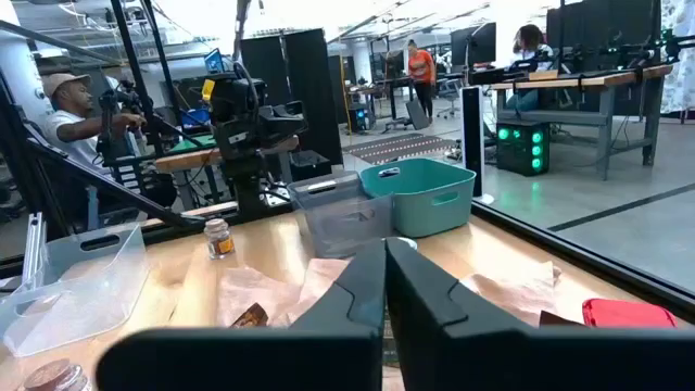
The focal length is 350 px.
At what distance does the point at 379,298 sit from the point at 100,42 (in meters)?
4.26

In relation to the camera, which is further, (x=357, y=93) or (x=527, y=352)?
(x=357, y=93)

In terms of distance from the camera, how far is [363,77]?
14.266 feet

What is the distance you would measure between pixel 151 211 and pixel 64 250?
0.518 feet

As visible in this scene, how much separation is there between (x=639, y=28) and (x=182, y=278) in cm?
354.9

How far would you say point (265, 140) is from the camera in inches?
24.07

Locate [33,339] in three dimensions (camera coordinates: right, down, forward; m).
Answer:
(-0.376, 0.172, 0.422)

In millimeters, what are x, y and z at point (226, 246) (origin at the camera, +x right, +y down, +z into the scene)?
(-202, 84, 598)

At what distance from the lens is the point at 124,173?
1765mm

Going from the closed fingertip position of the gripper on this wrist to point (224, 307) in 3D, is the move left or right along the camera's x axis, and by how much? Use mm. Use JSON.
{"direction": "left", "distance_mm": 156}

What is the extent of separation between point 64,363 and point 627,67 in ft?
11.85

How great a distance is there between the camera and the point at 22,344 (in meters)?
0.42

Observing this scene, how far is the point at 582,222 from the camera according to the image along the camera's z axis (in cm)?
223.3

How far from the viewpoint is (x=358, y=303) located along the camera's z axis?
67 mm

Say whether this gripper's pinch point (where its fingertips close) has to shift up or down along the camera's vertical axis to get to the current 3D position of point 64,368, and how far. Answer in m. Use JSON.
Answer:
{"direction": "down", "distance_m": 0.126}

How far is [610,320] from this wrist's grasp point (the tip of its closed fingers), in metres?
0.20

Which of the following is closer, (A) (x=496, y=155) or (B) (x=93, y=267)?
(B) (x=93, y=267)

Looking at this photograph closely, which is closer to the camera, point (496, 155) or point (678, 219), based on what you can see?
point (678, 219)

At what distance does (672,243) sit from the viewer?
1.86 metres

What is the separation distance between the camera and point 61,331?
42.9cm

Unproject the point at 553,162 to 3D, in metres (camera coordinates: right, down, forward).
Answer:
(2.004, -0.324, 3.416)

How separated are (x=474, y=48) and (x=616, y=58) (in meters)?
1.25

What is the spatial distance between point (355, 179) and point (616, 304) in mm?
524

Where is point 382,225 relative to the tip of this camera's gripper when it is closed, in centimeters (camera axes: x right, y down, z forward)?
(4.5, 2.7, 43.5)

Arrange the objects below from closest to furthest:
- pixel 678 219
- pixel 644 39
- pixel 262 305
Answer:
1. pixel 262 305
2. pixel 678 219
3. pixel 644 39

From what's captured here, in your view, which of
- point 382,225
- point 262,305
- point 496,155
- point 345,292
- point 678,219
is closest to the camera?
point 345,292

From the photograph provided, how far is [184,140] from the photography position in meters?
1.97
